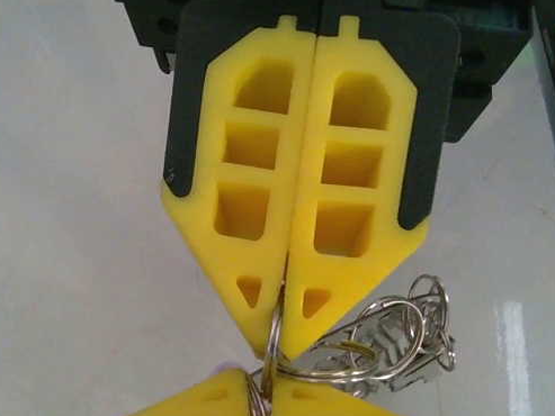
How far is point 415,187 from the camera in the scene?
0.083m

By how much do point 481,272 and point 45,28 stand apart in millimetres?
473

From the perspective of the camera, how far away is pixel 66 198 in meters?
0.317

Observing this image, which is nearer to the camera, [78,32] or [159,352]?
[159,352]

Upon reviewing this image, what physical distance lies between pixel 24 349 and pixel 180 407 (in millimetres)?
228

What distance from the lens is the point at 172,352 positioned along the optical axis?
9.50 inches

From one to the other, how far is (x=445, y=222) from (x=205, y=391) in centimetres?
23.0

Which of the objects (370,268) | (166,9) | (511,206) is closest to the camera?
(370,268)

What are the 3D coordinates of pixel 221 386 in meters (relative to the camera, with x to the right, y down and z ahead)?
(-0.011, 0.033, 0.081)

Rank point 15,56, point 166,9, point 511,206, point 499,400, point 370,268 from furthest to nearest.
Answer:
1. point 15,56
2. point 511,206
3. point 499,400
4. point 166,9
5. point 370,268

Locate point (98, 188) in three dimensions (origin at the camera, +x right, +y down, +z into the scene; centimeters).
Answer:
(-13.2, -1.4, 32.0)

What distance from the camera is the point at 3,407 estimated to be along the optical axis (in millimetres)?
230

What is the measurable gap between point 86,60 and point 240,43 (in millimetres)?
394

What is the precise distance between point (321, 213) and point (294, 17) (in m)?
0.037

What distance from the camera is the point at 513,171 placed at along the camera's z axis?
0.294m

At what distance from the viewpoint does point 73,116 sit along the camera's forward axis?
0.371 meters

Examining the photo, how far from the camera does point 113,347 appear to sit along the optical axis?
0.245 metres

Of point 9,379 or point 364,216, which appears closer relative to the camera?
point 364,216

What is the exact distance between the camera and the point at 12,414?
0.746ft

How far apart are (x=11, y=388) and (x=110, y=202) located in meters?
0.133

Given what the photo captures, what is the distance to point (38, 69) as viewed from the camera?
41.8cm

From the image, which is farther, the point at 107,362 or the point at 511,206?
the point at 511,206

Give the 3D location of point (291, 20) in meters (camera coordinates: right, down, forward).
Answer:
(0.002, -0.035, 0.085)
